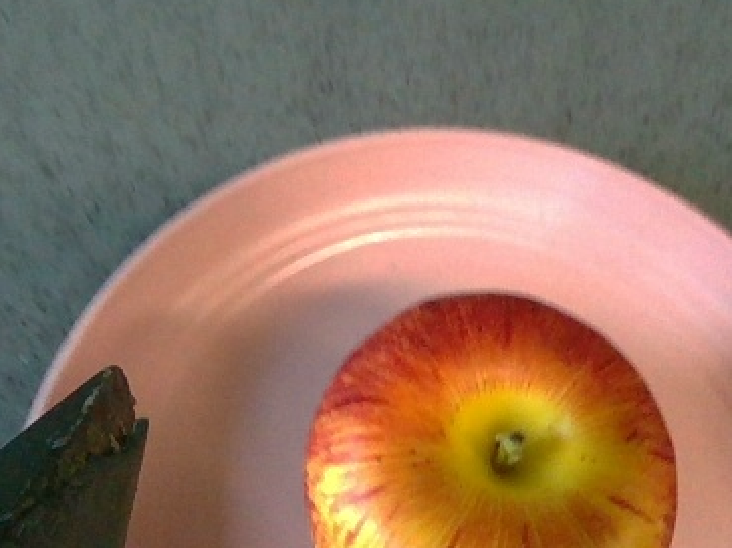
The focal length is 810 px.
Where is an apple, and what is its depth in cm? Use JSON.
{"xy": [491, 484], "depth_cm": 13.4}
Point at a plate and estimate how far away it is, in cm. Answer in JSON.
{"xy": [347, 238], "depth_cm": 22.6}
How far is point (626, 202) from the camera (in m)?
0.225
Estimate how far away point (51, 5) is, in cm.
29.6
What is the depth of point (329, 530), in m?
0.138
